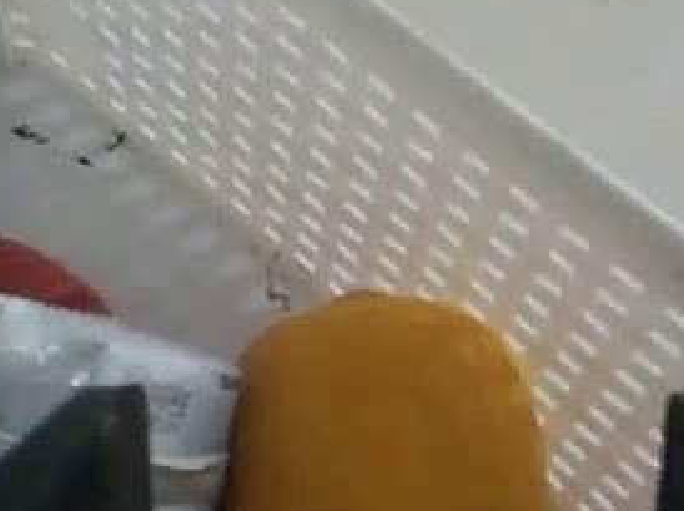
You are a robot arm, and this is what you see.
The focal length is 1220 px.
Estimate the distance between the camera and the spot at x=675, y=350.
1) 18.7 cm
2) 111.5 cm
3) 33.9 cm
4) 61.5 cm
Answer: 1)
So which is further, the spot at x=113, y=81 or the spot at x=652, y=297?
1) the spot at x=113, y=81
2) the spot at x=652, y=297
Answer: 1)
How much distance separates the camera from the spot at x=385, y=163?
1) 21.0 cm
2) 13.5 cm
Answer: 1)
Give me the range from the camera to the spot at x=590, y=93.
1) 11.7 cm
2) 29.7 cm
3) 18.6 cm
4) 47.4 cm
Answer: 2)
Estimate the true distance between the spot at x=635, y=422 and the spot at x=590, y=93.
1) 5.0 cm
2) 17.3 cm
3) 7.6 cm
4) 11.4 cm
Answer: 4)
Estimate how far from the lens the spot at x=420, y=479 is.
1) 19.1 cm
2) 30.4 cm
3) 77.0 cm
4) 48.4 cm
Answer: 1)
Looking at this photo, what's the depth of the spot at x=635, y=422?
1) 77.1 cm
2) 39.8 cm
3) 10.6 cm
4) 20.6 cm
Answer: 4)
